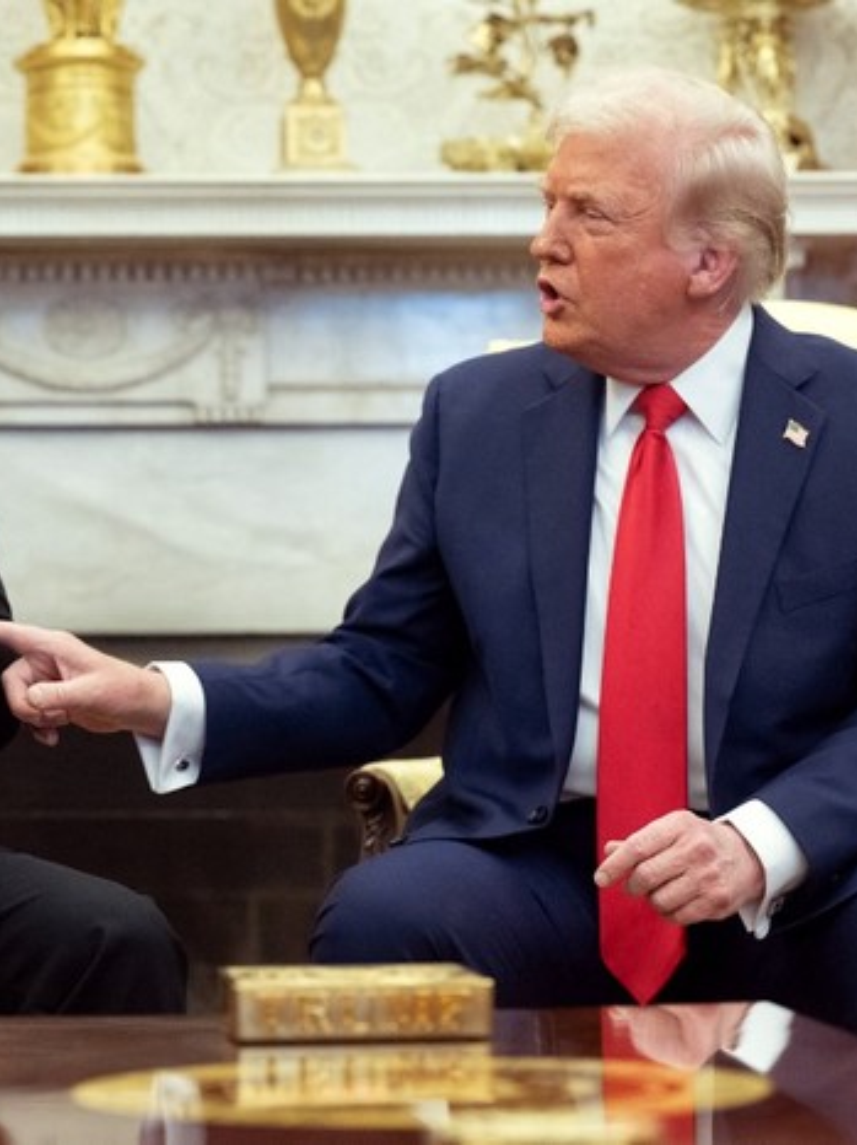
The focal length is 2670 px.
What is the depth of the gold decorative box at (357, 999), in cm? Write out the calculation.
Endpoints: (226, 1005), (493, 1000)
Actual size ≈ 21.0 cm
Apparent size = √((493 − 226)² + (1005 − 1000)²) = 267 px
Distance from the camera = focal length × actual size / apparent size = 2670 × 21.0 / 267 = 210.0 cm
